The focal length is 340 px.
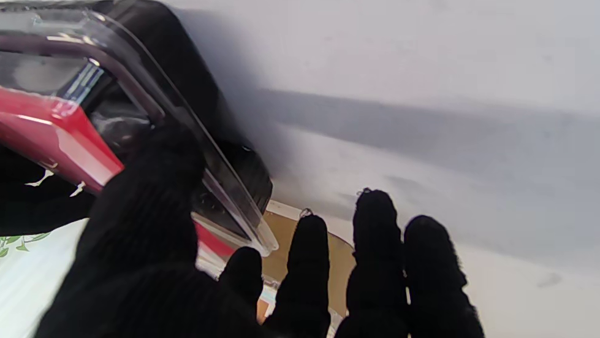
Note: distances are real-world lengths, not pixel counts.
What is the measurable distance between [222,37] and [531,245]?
16.0cm

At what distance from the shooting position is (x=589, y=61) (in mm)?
79

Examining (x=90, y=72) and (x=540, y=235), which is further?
(x=540, y=235)

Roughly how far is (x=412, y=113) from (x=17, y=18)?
0.443 feet

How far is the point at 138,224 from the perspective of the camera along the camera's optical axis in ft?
0.222

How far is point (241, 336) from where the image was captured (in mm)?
57

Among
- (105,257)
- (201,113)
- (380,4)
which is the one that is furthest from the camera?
(201,113)

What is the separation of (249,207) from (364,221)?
2.49 inches

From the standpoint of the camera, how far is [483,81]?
0.095m

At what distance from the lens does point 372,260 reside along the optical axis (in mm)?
106

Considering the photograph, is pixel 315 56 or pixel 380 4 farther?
pixel 315 56

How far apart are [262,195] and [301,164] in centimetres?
3.1

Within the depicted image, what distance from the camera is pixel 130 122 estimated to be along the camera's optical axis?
11.0 cm

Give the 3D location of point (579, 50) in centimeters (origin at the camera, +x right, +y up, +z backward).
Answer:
(6.3, 2.6, -7.8)

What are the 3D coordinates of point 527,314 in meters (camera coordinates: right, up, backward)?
(0.154, -0.099, -0.233)

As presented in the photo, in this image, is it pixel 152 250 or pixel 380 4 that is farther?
pixel 380 4

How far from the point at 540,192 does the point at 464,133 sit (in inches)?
1.51

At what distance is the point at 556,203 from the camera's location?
0.125m

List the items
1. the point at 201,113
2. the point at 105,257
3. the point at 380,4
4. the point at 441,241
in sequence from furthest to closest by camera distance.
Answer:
the point at 201,113
the point at 441,241
the point at 380,4
the point at 105,257

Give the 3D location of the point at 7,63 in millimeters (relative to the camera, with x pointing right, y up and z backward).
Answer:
(-102, 37, -110)

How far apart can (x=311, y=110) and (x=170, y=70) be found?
0.055 m

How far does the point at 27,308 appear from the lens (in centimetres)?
55.9

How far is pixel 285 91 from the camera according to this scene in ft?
0.430
